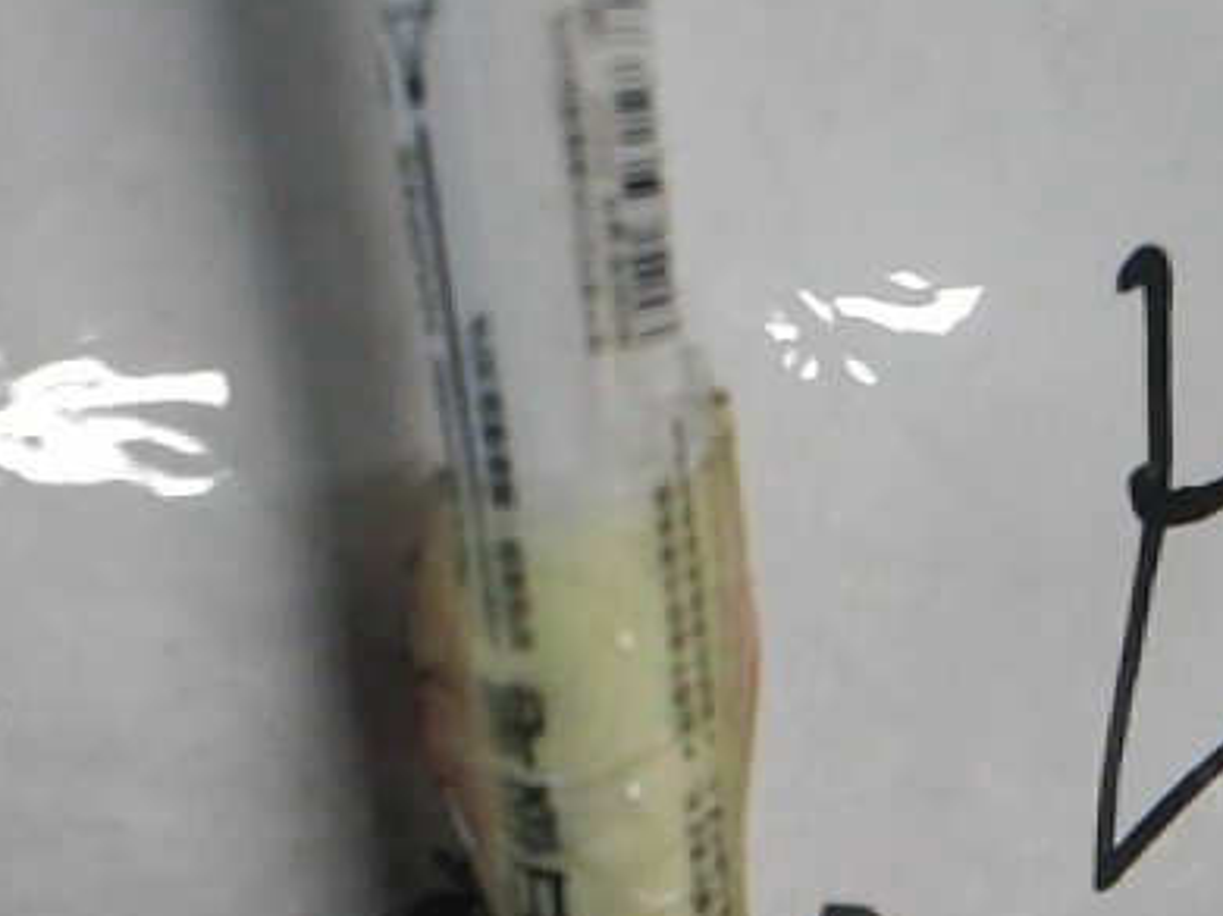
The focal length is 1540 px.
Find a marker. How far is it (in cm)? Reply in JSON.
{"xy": [587, 638], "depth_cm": 9.9}
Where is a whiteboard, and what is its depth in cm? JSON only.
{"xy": [36, 434], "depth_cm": 10.1}
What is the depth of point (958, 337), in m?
0.145
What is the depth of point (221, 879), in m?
0.115
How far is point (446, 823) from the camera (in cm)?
12.5
